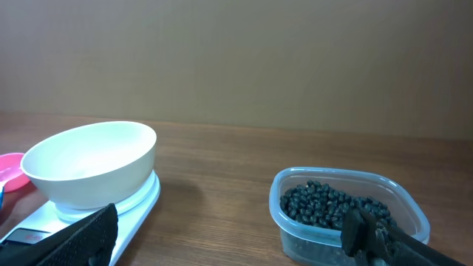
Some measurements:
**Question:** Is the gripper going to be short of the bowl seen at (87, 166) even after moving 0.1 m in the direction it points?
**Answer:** Yes.

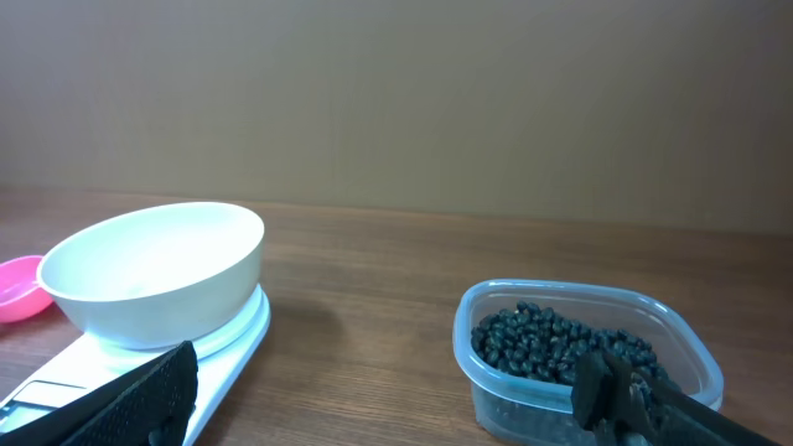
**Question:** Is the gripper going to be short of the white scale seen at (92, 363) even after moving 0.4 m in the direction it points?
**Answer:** No.

